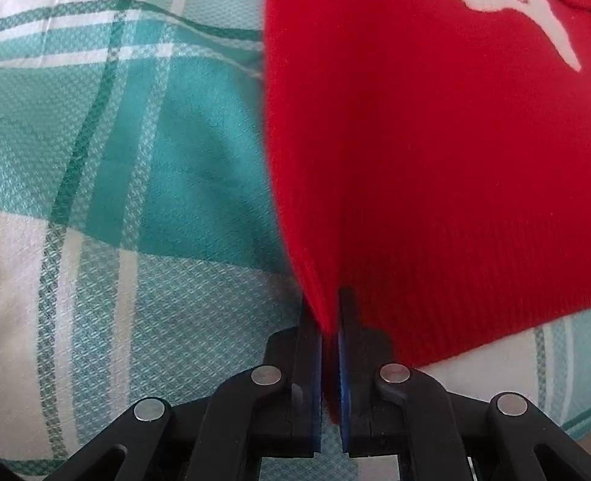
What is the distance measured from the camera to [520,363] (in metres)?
0.123

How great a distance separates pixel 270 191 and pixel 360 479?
0.308 ft

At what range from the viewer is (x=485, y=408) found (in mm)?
70

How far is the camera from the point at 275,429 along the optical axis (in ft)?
0.228

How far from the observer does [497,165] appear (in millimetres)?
141

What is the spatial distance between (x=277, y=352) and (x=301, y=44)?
11.0 centimetres

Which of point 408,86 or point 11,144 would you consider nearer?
point 11,144

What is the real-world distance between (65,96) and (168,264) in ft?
0.243

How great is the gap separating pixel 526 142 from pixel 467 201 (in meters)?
0.054

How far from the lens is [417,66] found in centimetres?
14.5

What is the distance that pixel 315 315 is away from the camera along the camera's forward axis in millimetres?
100

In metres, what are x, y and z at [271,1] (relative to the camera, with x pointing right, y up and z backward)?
(-0.012, 0.100, -0.136)

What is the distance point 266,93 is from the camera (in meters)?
0.121

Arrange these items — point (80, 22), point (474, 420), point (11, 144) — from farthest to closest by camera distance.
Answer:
point (80, 22)
point (11, 144)
point (474, 420)

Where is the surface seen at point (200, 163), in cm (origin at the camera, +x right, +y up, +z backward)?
(-2.8, 2.2, -10.8)

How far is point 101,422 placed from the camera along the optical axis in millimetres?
84

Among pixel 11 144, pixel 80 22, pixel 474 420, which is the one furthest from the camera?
pixel 80 22

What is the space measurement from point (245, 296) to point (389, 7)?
14.7cm

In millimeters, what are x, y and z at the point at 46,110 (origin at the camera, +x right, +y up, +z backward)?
(-87, 42, -104)

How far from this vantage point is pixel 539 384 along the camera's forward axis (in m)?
0.122

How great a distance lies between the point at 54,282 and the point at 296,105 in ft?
0.309

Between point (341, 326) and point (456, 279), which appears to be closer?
point (341, 326)

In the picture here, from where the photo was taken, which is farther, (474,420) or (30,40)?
(30,40)
